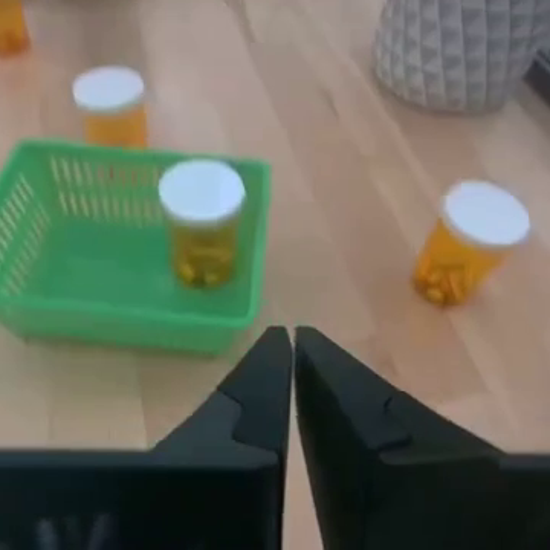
**Question:** Is the 1 in opening of the gripper too small for the round white cap at pixel <107, 86>?
**Answer:** Yes

**Question:** Should the round white cap at pixel <107, 86> be slid right or left to be centred horizontally, assuming the camera doesn't move?
**Answer:** Right

**Question:** which way should the slotted green plastic basket at pixel <60, 266> move sideways to be horizontally centered in the image? one word please.
**Answer:** Right

